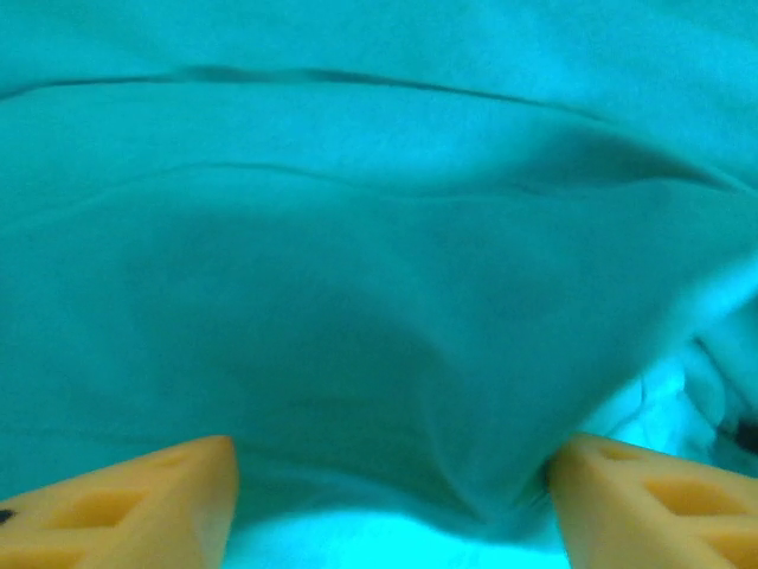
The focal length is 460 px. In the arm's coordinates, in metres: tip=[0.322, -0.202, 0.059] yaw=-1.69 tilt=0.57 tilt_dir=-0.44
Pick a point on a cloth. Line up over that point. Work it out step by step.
Cloth: at (393, 243)
Spot straight below the gripper: (386, 446)
Offset right in the picture ≈ 0.003 m
Offset up in the picture ≈ 0.045 m
Picture right, in the arm's axes = (cos(yaw), sin(yaw)) = (cos(-1.69), sin(-1.69)) = (-0.119, -0.993)
Picture up, in the arm's axes = (-sin(yaw), cos(yaw)) = (0.993, -0.119)
Move = offset right × picture right + offset up × picture up = 0.003 × (-0.119, -0.993) + 0.045 × (0.993, -0.119) = (0.044, -0.008) m
Goal = tip + move = (0.322, -0.202) + (0.044, -0.008) = (0.366, -0.210) m
Distance to move = √(0.044² + (-0.008)²) = 0.045 m
Already lined up (within 0.02 m)? 0.045 ≥ 0.02, so no
